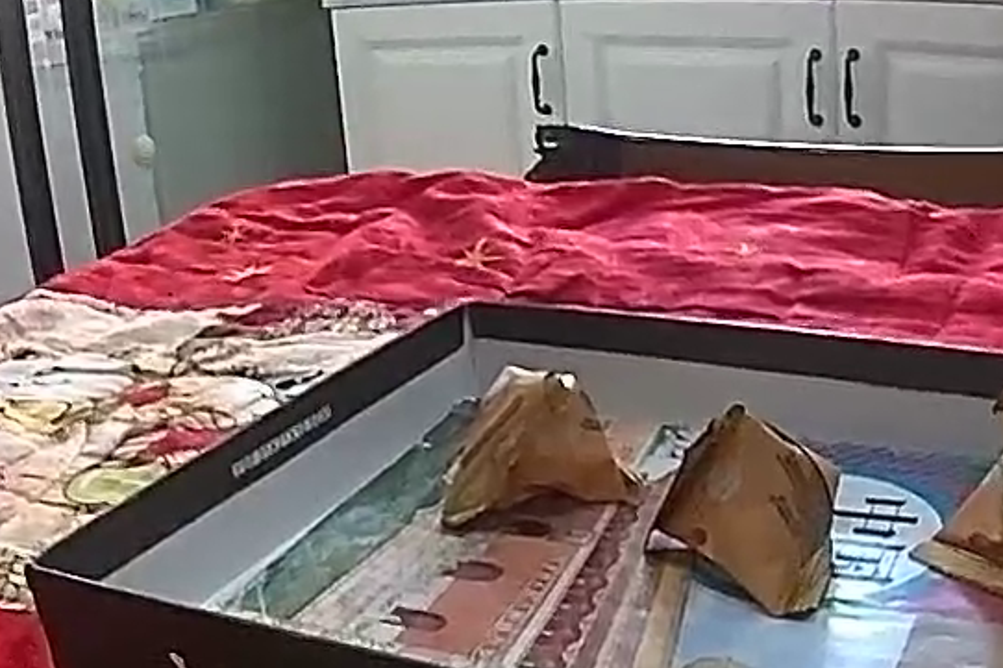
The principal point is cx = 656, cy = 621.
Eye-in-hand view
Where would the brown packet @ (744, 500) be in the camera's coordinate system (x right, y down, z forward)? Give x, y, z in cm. 3.2, 0.0, 35.4
